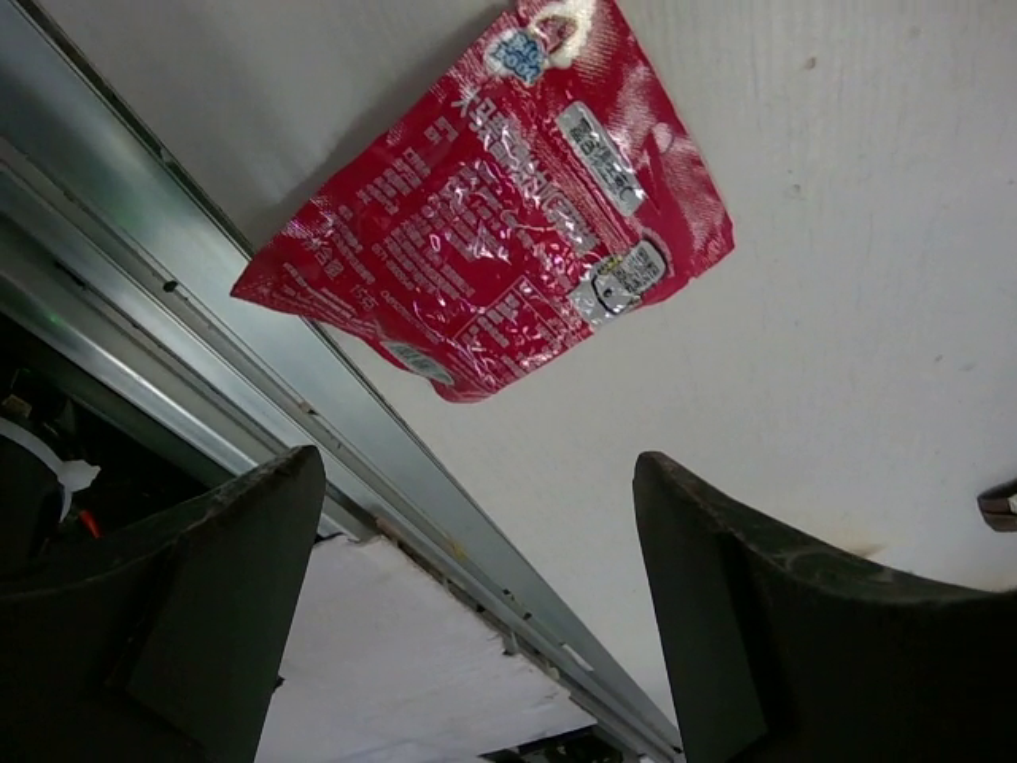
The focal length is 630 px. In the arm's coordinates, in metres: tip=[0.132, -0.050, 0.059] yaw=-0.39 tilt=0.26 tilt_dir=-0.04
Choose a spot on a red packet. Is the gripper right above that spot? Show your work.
Red packet: at (537, 202)
Going straight down, the gripper lands at: (449, 369)
Gap right in the image ≈ 0.025 m
Gap up in the image ≈ 0.044 m
Image right, in the arm's axes = (cos(yaw), sin(yaw)) = (cos(-0.39), sin(-0.39)) = (0.925, -0.380)
Image up, in the arm's axes = (-sin(yaw), cos(yaw)) = (0.380, 0.925)
Move = gap right × image right + gap up × image up = 0.025 × (0.925, -0.380) + 0.044 × (0.380, 0.925) = (0.040, 0.031) m
Target = tip + move = (0.132, -0.050) + (0.040, 0.031) = (0.172, -0.019) m
Distance to move = √(0.040² + 0.031²) = 0.051 m
Lined up (within 0.02 m)? 0.051 ≥ 0.02, so no
